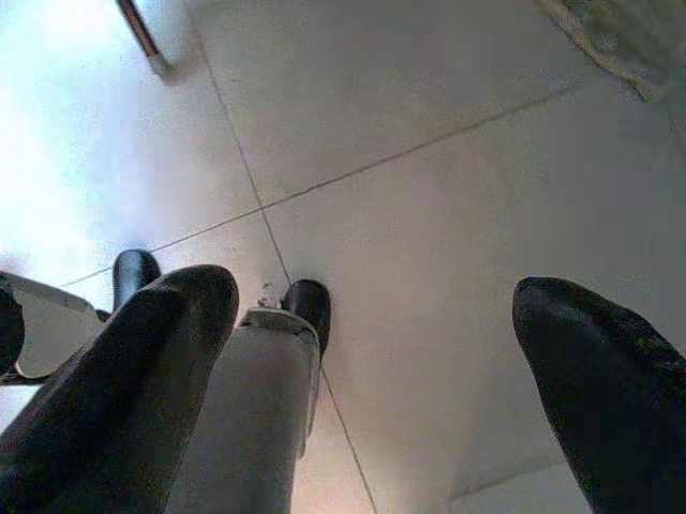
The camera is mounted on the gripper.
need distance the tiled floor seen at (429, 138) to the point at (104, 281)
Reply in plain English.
~51 centimeters

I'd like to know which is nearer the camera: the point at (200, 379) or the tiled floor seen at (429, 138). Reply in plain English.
Should be the point at (200, 379).

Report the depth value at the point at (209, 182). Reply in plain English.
Looks like 62 centimeters.

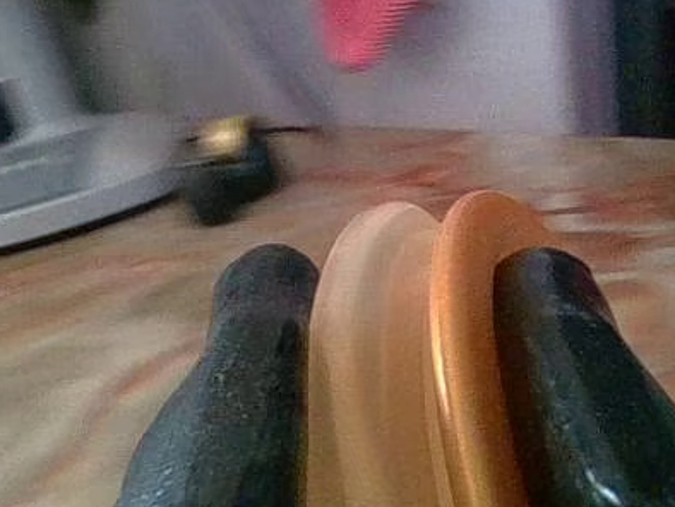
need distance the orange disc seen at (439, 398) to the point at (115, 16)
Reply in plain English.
~94 centimeters

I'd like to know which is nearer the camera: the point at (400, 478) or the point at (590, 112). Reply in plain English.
Should be the point at (400, 478).

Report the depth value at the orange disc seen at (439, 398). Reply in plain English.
Looks like 8 centimeters.

